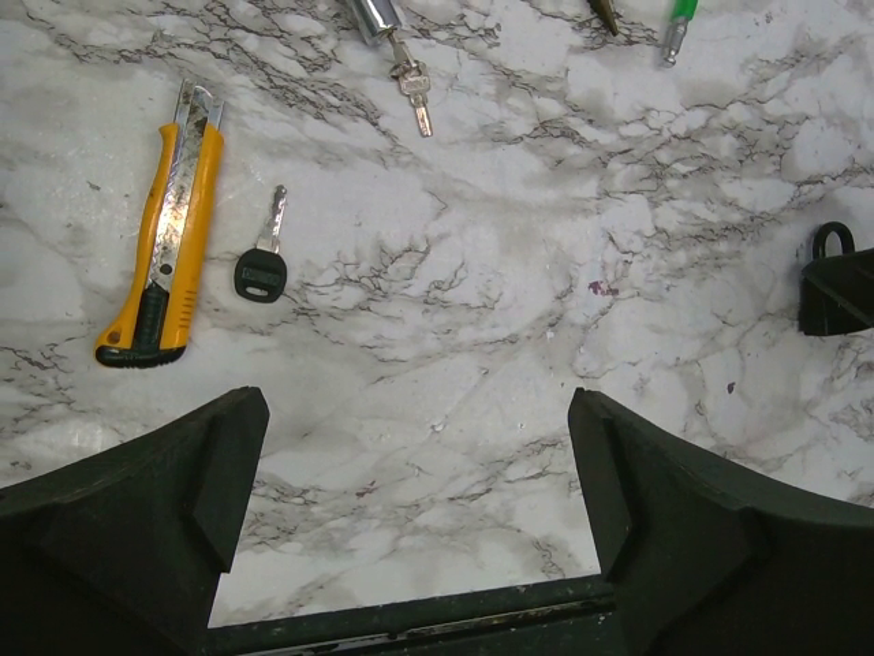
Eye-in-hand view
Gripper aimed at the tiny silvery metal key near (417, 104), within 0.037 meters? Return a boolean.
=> true
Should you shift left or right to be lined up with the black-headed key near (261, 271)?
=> left
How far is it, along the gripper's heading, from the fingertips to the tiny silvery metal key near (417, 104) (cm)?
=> 21.8
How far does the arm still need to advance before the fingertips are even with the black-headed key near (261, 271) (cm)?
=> 12.8
